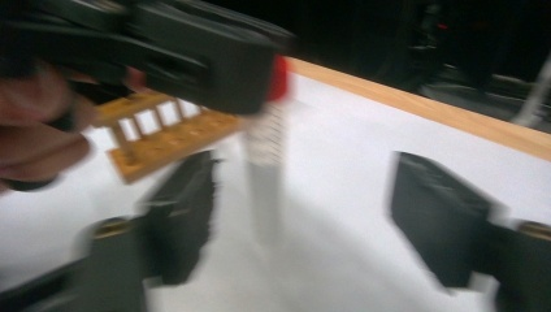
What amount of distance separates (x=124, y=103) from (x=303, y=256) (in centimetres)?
24.7

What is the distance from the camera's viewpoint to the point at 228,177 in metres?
0.324

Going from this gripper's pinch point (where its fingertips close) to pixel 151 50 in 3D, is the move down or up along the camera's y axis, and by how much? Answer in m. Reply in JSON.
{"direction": "up", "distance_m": 0.036}

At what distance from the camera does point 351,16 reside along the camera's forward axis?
1416 mm

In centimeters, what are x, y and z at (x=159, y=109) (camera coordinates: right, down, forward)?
(-15.2, -6.0, 36.9)

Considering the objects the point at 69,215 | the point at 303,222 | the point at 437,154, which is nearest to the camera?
the point at 303,222

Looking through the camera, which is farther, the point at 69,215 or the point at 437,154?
the point at 437,154

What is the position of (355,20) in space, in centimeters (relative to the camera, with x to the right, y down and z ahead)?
(40.6, -68.3, 141.8)

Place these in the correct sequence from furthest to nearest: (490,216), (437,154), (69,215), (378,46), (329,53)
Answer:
(329,53), (378,46), (437,154), (69,215), (490,216)

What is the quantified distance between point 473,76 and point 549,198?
5.132ft

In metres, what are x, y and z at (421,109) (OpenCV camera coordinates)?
(0.232, -0.072, 0.445)

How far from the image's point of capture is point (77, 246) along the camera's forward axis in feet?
0.867

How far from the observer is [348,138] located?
366 millimetres

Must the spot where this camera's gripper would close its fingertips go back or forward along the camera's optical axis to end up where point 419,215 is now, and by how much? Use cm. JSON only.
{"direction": "back", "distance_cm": 3.4}

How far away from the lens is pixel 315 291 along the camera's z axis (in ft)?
0.697

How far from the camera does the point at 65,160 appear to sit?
137mm

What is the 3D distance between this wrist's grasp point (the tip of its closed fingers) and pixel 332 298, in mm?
141

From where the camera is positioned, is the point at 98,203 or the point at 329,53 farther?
the point at 329,53

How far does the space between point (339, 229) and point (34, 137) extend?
0.224m

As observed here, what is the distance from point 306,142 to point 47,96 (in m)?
0.300

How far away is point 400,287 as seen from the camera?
0.209 m

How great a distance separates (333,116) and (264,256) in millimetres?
243

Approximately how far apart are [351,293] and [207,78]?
7.69 inches

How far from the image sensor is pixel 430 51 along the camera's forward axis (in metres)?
1.676

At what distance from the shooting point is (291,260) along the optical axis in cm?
23.5

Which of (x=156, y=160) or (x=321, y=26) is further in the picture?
(x=321, y=26)

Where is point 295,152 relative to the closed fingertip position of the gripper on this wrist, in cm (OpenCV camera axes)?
(1.7, -1.0, 23.8)
